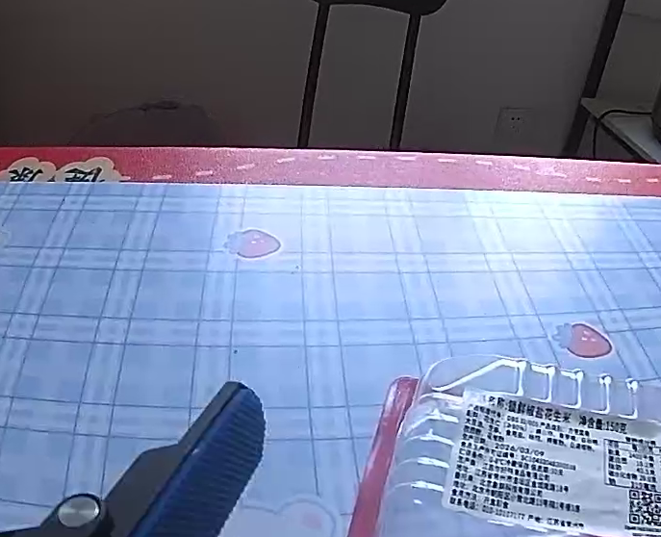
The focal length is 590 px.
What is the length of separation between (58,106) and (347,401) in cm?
107.4

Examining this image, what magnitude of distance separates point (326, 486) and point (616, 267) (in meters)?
0.221

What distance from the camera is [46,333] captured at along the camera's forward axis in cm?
26.8

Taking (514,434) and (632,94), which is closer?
(514,434)

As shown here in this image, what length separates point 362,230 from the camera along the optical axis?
1.120 feet

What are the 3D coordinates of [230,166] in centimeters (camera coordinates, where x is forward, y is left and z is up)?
(38.5, 6.8, 6.5)

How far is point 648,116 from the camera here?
4.053 ft

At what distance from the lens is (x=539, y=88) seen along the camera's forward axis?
1.286 m

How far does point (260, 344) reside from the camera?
27.4 cm

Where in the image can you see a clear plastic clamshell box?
[551, 512]

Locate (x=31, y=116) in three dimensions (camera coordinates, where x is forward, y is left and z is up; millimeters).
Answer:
(1082, 635, 283)

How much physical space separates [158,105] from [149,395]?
101.0cm

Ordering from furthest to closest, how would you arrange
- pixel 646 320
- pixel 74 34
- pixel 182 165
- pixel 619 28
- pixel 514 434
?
pixel 619 28 → pixel 74 34 → pixel 182 165 → pixel 646 320 → pixel 514 434

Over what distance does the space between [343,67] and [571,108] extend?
59.0cm

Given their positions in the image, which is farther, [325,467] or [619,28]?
[619,28]

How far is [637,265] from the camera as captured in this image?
12.87 inches

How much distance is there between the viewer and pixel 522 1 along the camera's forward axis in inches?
44.48

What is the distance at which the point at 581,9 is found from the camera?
3.798 feet
